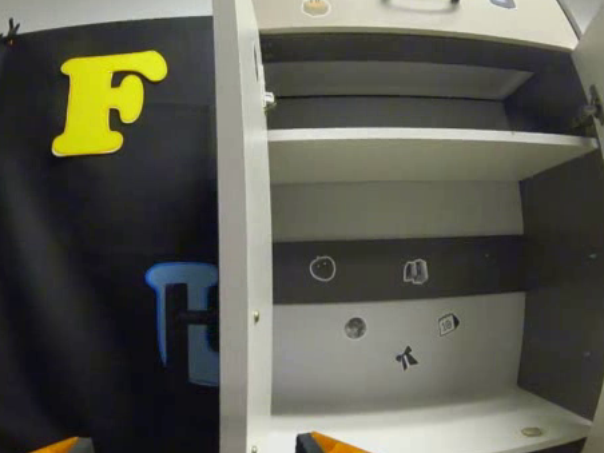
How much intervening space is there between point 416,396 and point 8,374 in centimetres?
88.3

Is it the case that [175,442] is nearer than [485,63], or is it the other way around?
[485,63]

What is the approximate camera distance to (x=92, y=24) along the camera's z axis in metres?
0.97

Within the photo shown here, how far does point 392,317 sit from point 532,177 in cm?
39.4

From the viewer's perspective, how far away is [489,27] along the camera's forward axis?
1.716 ft

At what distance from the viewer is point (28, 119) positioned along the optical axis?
0.87m

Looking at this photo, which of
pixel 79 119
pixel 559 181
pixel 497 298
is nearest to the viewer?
pixel 559 181

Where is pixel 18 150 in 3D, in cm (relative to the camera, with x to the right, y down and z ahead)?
(-67.0, -22.1, 84.8)

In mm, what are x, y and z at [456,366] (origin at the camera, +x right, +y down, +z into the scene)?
(302, 285, 727)

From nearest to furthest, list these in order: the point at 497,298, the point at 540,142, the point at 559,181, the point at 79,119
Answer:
the point at 540,142 → the point at 559,181 → the point at 497,298 → the point at 79,119

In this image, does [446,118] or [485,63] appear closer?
[485,63]

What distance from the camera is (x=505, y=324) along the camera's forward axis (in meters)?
0.74

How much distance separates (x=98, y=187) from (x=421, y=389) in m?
0.84

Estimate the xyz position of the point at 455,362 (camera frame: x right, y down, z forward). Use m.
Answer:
(0.298, 0.276, 0.728)

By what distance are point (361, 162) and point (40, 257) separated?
0.71 m

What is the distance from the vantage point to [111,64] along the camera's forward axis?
95.2 centimetres

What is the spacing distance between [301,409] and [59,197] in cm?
73.7

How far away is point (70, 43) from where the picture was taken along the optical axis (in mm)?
941

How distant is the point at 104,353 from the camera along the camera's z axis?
832 mm

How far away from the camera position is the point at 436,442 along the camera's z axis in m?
0.51

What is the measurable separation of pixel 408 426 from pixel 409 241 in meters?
0.36

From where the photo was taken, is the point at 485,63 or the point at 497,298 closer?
the point at 485,63

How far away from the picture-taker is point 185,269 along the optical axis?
0.90m
